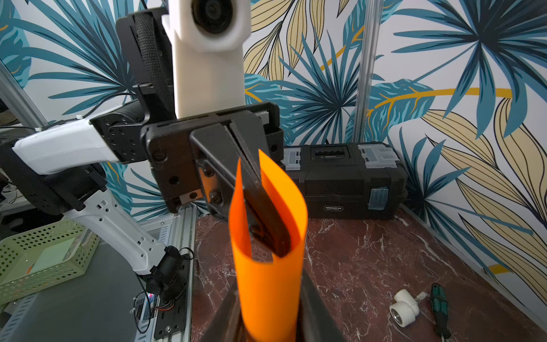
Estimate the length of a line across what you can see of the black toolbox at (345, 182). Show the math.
Real span ≈ 24.0 cm
Edges: (344, 143), (347, 218)
Span in the image = √((347 - 344)² + (218 - 143)²) = 75 px
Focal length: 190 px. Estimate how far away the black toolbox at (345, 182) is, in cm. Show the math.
Distance from the camera = focal length · real span / span in the image = 190 · 24.0 / 75 = 60.8 cm
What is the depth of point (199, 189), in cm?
14.7
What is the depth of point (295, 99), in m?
0.69
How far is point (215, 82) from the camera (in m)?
0.13
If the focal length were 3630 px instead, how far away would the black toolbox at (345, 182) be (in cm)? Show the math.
Distance from the camera = focal length · real span / span in the image = 3630 · 24.0 / 75 = 1161.6 cm
